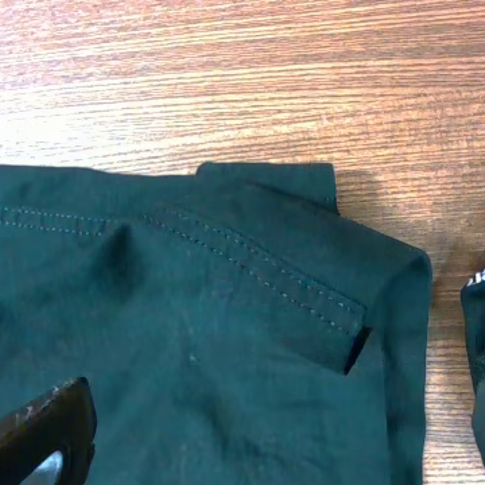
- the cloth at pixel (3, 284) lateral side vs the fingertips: left
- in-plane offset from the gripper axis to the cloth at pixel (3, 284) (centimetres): 13 to the left and 3 down
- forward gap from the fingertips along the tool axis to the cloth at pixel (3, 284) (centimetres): 10
